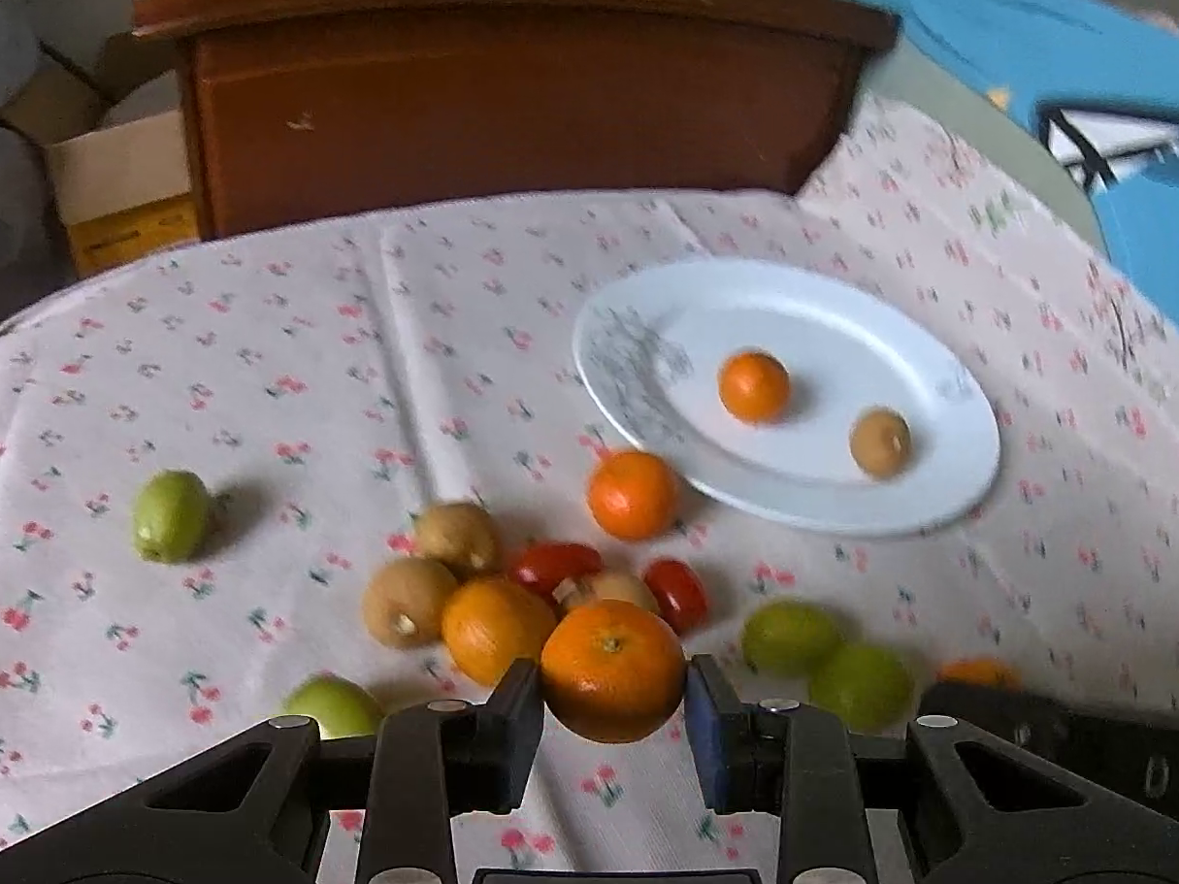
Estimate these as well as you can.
With the gripper at the image centre, which of its sides is more likely to bump the brown fruit located at (x=881, y=442), right or left?
Right
Would pulling the white oval plate located at (x=823, y=315) to the left bring it closer to the centre of the photo?
Yes
When painting this scene from back to front, would the orange tangerine located at (x=614, y=670) be painted after the brown fruit located at (x=881, y=442)?
Yes
In a camera coordinate system whose z axis points into the scene, would the orange tangerine located at (x=614, y=670) sit at a lower z than the brown fruit located at (x=881, y=442)?
Yes
If held right in front of the wrist camera, which would block less of the view, the brown wooden headboard located at (x=503, y=112) or the brown fruit located at (x=881, y=442)?
The brown fruit
